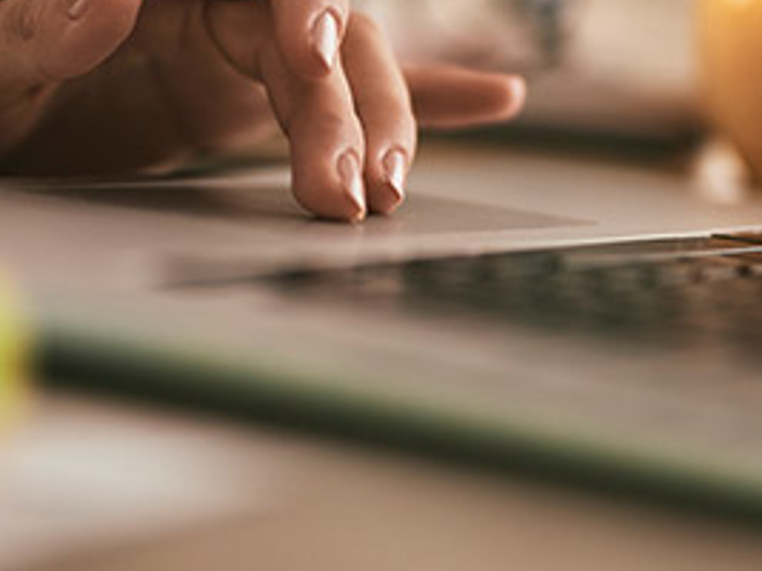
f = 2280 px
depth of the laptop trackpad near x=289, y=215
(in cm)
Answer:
47.0cm
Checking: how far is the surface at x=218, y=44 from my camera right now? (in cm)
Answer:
54.9cm
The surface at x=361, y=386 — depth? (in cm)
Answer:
34.1cm
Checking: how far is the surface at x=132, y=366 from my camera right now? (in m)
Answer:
0.354m
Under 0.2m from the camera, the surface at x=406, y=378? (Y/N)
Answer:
N
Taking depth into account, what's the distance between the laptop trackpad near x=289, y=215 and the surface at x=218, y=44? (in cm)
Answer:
9.0cm
